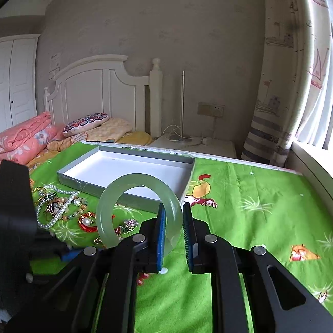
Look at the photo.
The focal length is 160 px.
From where the picture was taken, the point at (281, 55) is about 17.6 in away.
Behind the point at (54, 181), at a greater camera distance, sits the point at (49, 86), by 39.9 in.
The point at (232, 189) appears at a camera distance of 12.2 in.
The distance of the point at (270, 139) from the point at (294, 206) is about 19.5 in.
Between the point at (49, 86) and the point at (232, 189), the distance is 84.4 in.
Of the point at (294, 206) and the point at (270, 139), nearest the camera position is the point at (294, 206).
